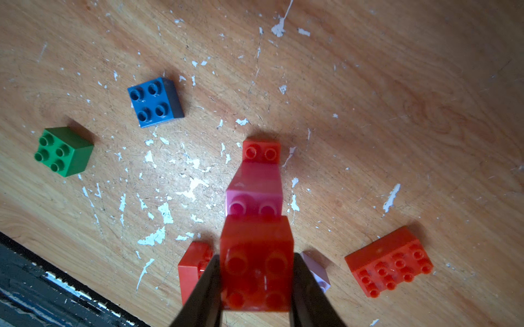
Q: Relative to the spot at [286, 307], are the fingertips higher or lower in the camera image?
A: higher
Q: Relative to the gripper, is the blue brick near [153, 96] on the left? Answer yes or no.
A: yes
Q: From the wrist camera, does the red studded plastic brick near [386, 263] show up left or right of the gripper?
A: right
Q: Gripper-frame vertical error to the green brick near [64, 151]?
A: 0.020 meters up
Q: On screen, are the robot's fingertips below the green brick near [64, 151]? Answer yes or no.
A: yes
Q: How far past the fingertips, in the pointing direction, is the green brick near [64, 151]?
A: roughly 0.086 meters
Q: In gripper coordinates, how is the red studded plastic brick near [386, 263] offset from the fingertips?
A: 0.118 meters to the right / 0.066 meters down / 0.048 meters forward
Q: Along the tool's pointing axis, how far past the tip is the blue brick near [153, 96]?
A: roughly 0.093 meters
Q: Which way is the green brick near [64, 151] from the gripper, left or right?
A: left
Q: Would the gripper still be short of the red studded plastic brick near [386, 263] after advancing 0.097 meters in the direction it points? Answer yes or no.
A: no
